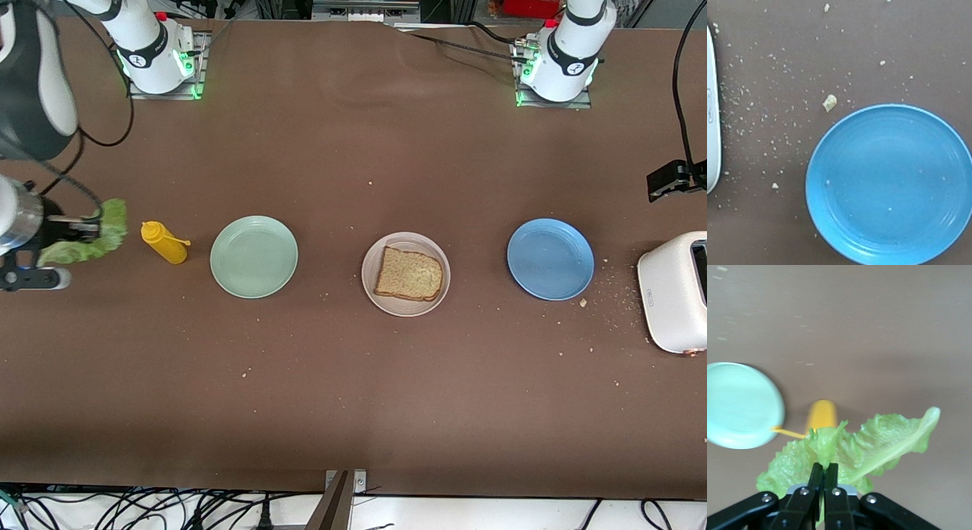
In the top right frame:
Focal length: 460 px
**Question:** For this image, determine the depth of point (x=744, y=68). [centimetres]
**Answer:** 54.7

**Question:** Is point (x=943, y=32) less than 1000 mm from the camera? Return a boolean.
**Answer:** True

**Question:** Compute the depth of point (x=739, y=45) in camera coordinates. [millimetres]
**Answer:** 543

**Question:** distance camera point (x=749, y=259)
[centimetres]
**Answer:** 57.9

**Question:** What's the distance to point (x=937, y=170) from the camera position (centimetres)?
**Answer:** 54.2

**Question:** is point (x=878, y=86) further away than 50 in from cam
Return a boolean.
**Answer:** False

